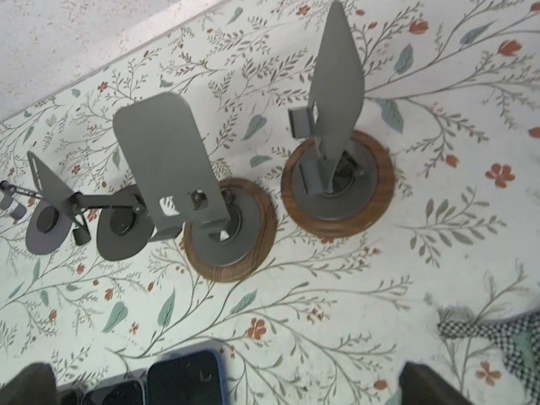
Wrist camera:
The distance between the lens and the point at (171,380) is 29.7 cm.
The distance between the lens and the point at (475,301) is 25.8 cm.
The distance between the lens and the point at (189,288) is 33.4 cm.
